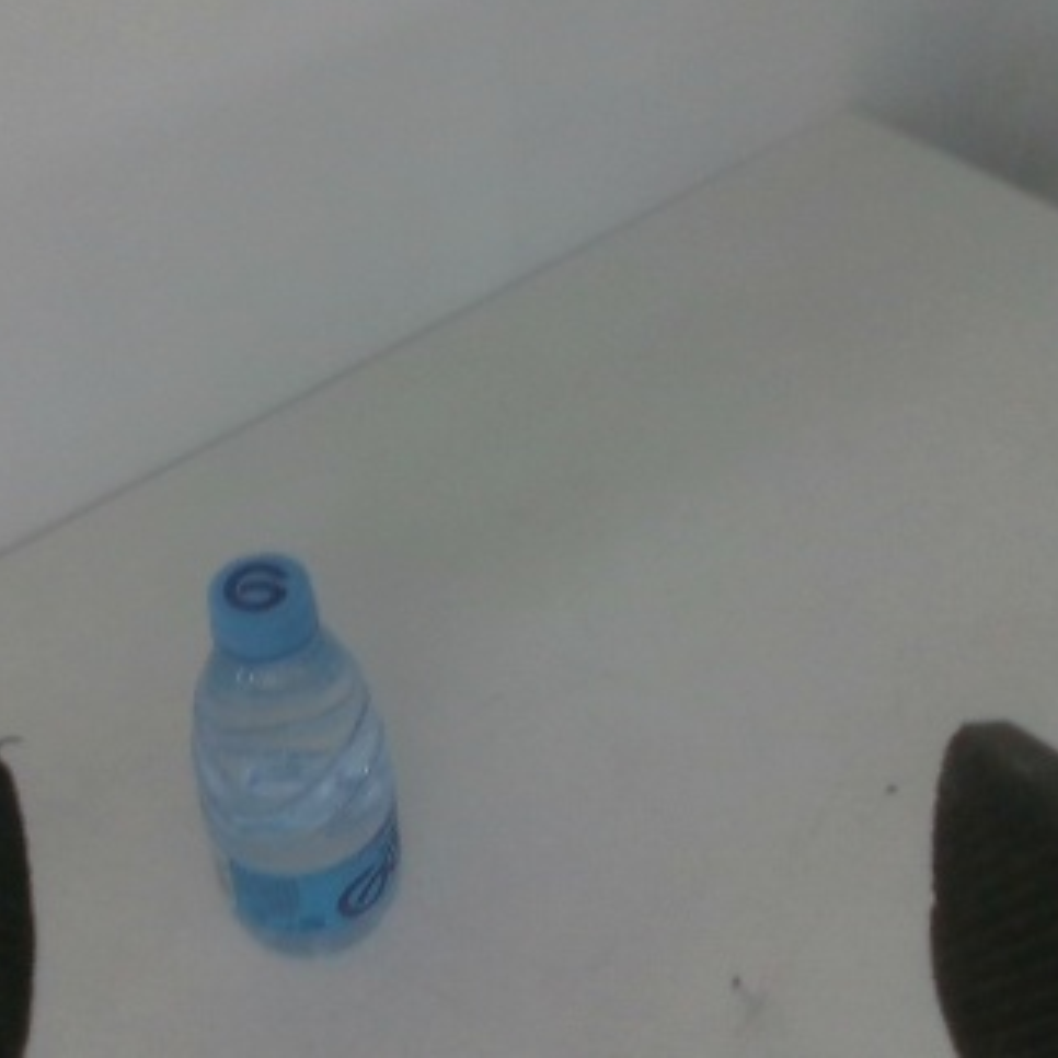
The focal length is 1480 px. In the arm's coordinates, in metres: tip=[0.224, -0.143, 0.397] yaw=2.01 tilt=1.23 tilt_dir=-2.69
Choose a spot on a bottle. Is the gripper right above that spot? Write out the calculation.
Bottle: at (287, 740)
Spot straight below the gripper: below the picture
Error right in the picture ≈ -0.062 m
Error up in the picture ≈ 0.219 m
Picture right, in the arm's axes = (cos(yaw), sin(yaw)) = (cos(2.01), sin(2.01)) = (-0.425, 0.905)
Picture up, in the arm's axes = (-sin(yaw), cos(yaw)) = (-0.905, -0.425)
Move = error right × picture right + error up × picture up = -0.062 × (-0.425, 0.905) + 0.219 × (-0.905, -0.425) = (-0.172, -0.149) m
Target = tip + move = (0.224, -0.143) + (-0.172, -0.149) = (0.052, -0.292) m
Distance to move = √((-0.172)² + (-0.149)²) = 0.228 m
Lined up (within 0.02 m)? 0.228 ≥ 0.02, so no
